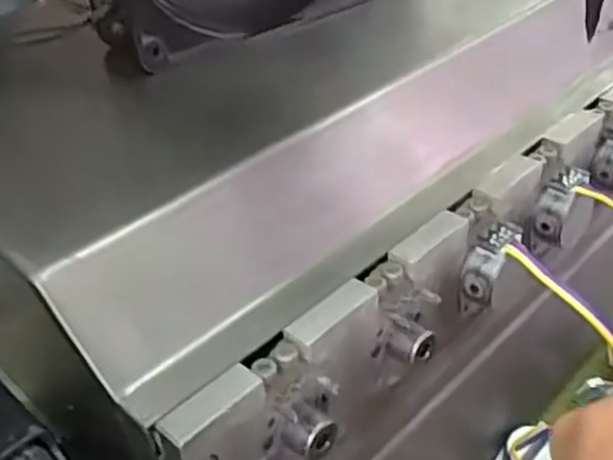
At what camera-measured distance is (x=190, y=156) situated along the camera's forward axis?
333mm

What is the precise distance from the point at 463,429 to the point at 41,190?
21.8 cm

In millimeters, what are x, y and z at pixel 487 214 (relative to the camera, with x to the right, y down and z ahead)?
(61, -5, 248)

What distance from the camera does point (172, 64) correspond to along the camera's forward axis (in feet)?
0.951

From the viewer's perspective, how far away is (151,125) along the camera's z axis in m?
0.327

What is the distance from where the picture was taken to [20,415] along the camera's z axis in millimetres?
178

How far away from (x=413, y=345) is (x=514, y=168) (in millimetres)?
79

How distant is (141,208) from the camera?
0.338 meters

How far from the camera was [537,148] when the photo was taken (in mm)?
274

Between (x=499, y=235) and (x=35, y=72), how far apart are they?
0.654 feet

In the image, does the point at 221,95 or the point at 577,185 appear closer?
the point at 577,185

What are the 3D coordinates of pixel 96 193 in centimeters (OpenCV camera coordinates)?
(-9.2, -1.6, 33.4)

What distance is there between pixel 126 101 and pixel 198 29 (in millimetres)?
51

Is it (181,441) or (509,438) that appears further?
(509,438)

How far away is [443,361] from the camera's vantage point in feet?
0.875

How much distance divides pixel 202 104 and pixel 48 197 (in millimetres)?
78

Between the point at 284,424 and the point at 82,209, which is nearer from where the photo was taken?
the point at 284,424

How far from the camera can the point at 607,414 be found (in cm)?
16.2

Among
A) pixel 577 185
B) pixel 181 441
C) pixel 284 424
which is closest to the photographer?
pixel 181 441

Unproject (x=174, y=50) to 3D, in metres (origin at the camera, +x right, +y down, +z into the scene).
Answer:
(-0.050, -0.069, 0.290)

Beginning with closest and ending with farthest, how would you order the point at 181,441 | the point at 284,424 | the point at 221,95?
the point at 181,441, the point at 284,424, the point at 221,95

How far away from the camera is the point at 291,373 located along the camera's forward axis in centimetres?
20.0

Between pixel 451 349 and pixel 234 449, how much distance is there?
4.07 inches
